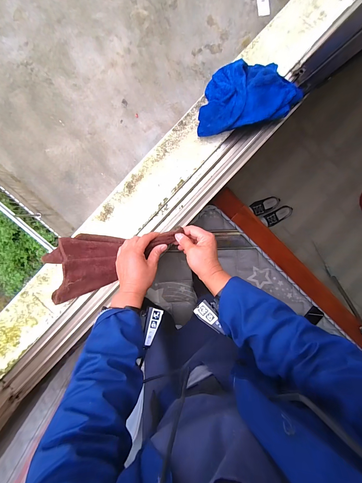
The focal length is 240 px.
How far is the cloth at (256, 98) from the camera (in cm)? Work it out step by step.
Endpoints: (198, 118), (303, 93)
Physical size: about 22.8 cm
Size in pixels = sqrt((303 - 198)^2 + (118 - 93)^2) = 108 px
Distance = focal length * physical size / size in pixels = 240 * 22.8 / 108 = 50.7 cm
